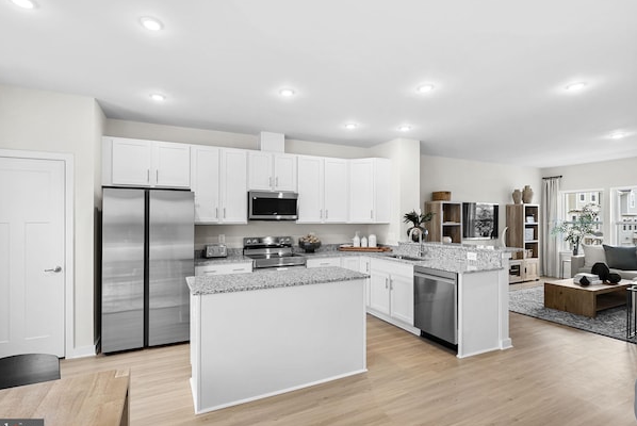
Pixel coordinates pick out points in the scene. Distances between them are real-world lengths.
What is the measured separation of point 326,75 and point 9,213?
3.34 metres

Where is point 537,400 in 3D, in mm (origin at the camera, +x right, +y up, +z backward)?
(1707, -1469, -2519)

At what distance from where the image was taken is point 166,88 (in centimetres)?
316

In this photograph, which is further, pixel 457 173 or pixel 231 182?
pixel 457 173

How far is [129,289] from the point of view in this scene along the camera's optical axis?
337 centimetres

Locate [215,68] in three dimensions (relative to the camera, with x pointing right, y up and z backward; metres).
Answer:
(-0.89, 1.25, -2.75)

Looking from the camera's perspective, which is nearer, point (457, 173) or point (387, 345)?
point (387, 345)

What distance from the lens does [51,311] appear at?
317 centimetres

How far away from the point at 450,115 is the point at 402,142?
1159 millimetres

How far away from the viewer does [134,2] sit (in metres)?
1.88

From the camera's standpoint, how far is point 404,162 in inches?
202

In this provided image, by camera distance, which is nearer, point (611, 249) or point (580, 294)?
point (580, 294)

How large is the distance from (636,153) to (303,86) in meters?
7.11

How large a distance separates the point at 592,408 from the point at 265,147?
437 centimetres

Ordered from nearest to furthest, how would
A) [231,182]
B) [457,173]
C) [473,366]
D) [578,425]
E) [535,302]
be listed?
[578,425]
[473,366]
[231,182]
[535,302]
[457,173]

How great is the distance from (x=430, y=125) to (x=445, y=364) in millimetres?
3005

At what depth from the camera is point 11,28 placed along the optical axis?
2.11 metres

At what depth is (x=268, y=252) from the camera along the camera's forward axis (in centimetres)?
477

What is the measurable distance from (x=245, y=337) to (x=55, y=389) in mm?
1341

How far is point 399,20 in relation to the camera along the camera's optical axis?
82.2 inches

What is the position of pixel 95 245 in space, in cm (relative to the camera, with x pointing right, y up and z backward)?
(-241, -35, -338)

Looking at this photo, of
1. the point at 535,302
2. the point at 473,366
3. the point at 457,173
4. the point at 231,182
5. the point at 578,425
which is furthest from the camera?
the point at 457,173

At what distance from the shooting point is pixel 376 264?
183 inches
